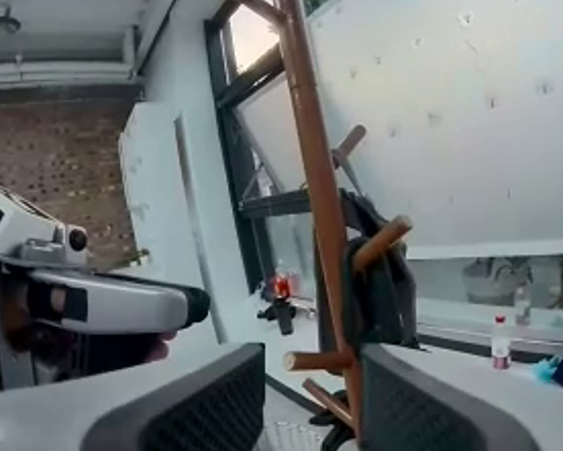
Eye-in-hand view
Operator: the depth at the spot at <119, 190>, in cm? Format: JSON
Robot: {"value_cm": 282}
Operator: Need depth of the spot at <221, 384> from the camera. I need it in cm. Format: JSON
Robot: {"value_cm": 8}
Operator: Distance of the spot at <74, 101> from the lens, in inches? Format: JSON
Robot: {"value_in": 101}
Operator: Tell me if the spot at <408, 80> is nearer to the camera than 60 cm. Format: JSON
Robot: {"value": false}
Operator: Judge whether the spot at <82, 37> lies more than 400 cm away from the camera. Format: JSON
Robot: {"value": false}
